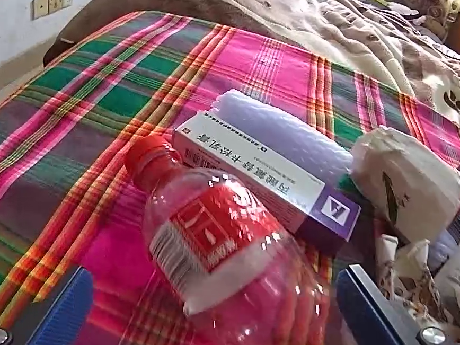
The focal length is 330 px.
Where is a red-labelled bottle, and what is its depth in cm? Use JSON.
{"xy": [241, 277], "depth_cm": 11.5}
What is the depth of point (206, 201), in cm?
13.2
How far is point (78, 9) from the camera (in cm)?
126.8
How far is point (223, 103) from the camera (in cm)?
23.9
